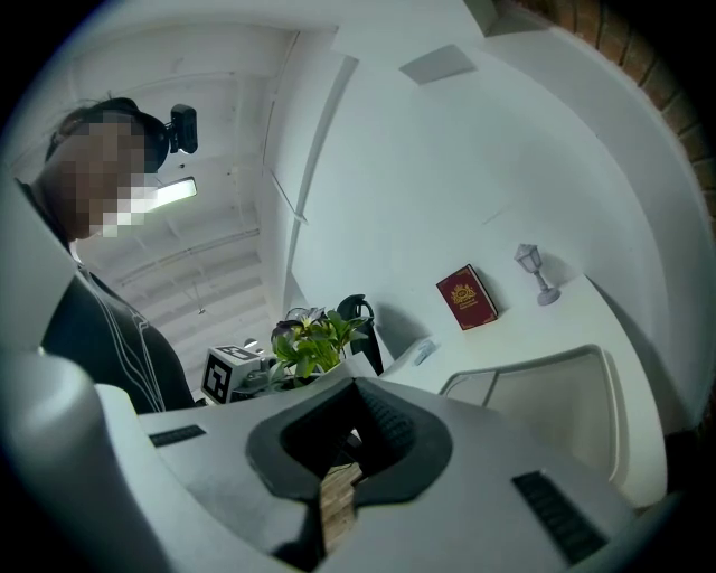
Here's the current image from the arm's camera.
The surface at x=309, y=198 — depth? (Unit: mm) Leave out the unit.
1256
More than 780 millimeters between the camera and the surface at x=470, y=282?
no
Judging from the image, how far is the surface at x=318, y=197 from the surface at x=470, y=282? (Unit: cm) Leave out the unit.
114.2
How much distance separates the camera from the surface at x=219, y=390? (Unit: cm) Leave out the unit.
15.0
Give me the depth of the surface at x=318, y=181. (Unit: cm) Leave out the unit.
109.2
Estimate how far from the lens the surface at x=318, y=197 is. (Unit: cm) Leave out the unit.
115.6
